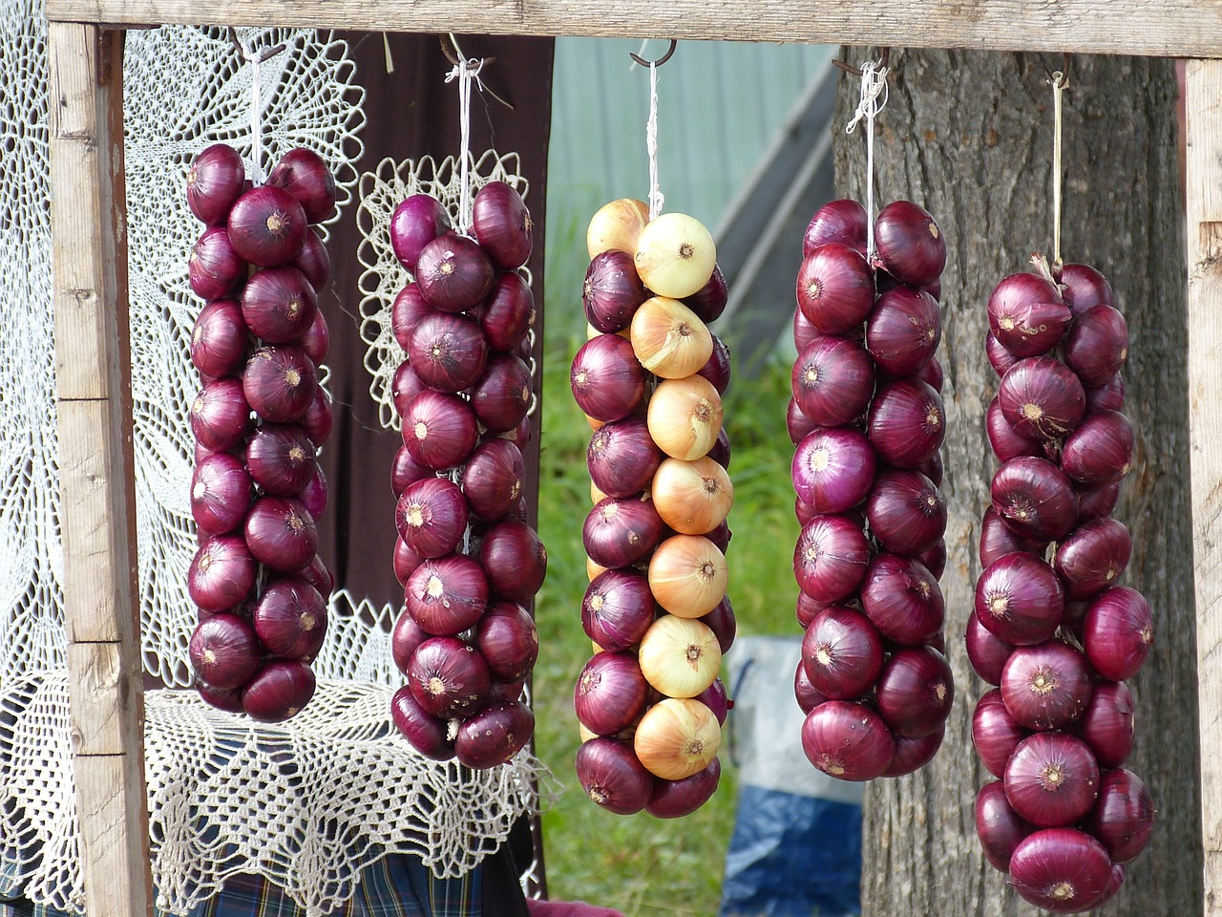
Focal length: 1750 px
<question>Determine whether the white loop of string located at [869, 114] is located at a distance greater than 2 feet from the camera.</question>
<answer>yes</answer>
<question>depth from camera for the red onion located at [1051, 779]
(in feet)</question>
<answer>approx. 3.7 feet</answer>
<question>how far away is the yellow onion located at [680, 655] from the camera in this shot
(in feet)</question>
<answer>approx. 3.9 feet</answer>
<question>Camera distance of the point at [24, 437] (feet)?</question>
<answer>approx. 5.2 feet</answer>
<question>is the point at [605, 310] closer than 8.8 feet to the camera</question>
<answer>yes</answer>
